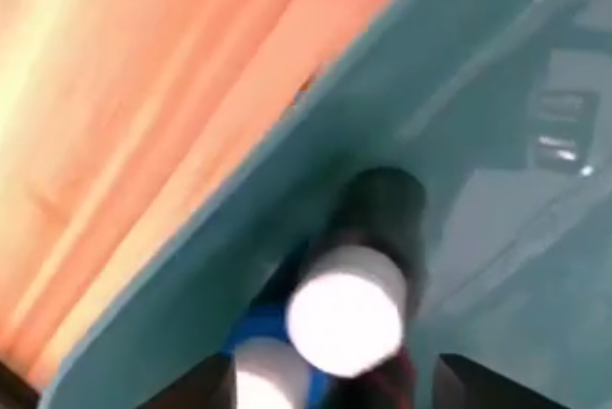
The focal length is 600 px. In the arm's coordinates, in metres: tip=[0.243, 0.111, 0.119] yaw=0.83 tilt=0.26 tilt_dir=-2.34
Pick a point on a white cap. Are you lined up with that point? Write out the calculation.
White cap: pixel (346, 306)
Where the gripper would land: (359, 328)
Offset right in the picture ≈ -0.003 m
Offset up in the picture ≈ 0.005 m
Picture right, in the arm's axes = (cos(yaw), sin(yaw)) = (cos(0.83), sin(0.83)) = (0.675, 0.738)
Picture up, in the arm's axes = (-sin(yaw), cos(yaw)) = (-0.738, 0.675)
Move = offset right × picture right + offset up × picture up = -0.003 × (0.675, 0.738) + 0.005 × (-0.738, 0.675) = (-0.006, 0.001) m
Goal = tip + move = (0.243, 0.111) + (-0.006, 0.001) = (0.237, 0.112) m
Distance to move = √((-0.006)² + 0.001²) = 0.006 m
Lined up (within 0.02 m)? 0.006 < 0.02, so yes
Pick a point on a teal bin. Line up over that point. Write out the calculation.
Teal bin: pixel (609, 89)
Where the gripper would land: (359, 328)
Offset right in the picture ≈ 0.064 m
Offset up in the picture ≈ 0.047 m
Picture right, in the arm's axes = (cos(yaw), sin(yaw)) = (cos(0.83), sin(0.83)) = (0.675, 0.738)
Picture up, in the arm's axes = (-sin(yaw), cos(yaw)) = (-0.738, 0.675)
Move = offset right × picture right + offset up × picture up = 0.064 × (0.675, 0.738) + 0.047 × (-0.738, 0.675) = (0.009, 0.079) m
Goal = tip + move = (0.243, 0.111) + (0.009, 0.079) = (0.252, 0.190) m
Distance to move = √(0.009² + 0.079²) = 0.080 m
Lined up to begin with (within 0.02 m)? 0.080 ≥ 0.02, so no
